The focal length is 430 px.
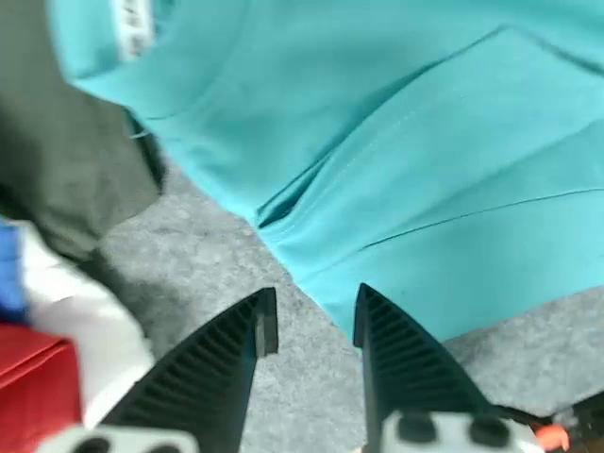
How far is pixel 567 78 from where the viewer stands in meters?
0.161

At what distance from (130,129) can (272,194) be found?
0.057 metres

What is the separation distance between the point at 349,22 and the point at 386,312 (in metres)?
0.096

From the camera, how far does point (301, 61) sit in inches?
5.79

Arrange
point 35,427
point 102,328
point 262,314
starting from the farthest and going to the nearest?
point 102,328, point 35,427, point 262,314

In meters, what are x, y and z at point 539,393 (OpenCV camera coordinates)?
(0.138, 0.096, 0.247)

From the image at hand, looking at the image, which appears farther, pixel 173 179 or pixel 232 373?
pixel 173 179

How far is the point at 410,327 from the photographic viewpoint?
10.9 centimetres

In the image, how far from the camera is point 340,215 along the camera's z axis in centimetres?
17.5

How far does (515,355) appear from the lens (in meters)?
0.232

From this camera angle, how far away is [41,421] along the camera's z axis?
148 millimetres

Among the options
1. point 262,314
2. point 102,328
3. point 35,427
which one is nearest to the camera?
point 262,314

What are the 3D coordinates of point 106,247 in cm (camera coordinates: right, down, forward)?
(-8.4, 0.9, 18.6)

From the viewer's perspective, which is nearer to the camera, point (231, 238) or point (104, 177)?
point (104, 177)

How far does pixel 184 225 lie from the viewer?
0.184 meters

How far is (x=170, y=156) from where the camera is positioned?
0.169m

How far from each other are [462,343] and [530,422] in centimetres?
8.3

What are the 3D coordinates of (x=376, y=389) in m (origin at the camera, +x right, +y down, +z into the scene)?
(0.016, 0.034, 0.089)

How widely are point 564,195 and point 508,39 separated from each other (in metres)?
0.070

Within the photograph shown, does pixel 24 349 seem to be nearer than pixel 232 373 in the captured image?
No

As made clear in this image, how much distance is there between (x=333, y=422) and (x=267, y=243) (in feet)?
0.411

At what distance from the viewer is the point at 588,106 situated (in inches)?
6.57
